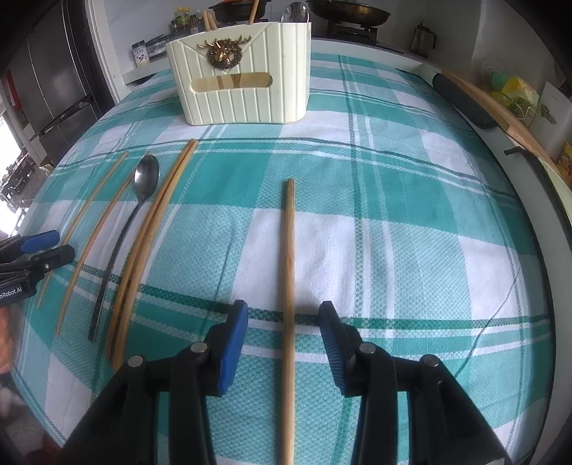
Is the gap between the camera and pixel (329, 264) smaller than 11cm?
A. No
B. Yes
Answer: A. No
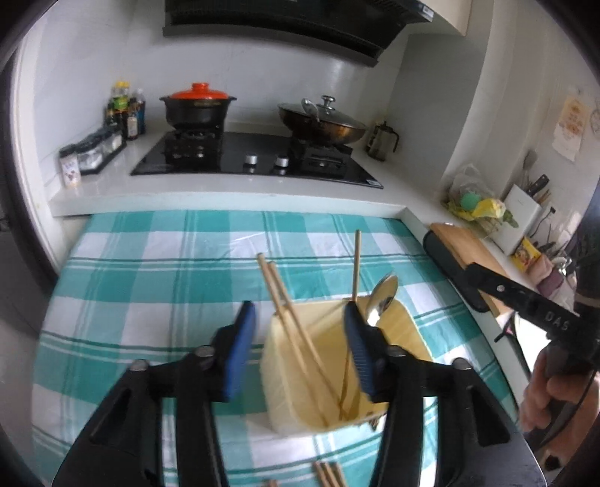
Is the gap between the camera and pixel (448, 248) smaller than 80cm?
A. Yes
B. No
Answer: A. Yes
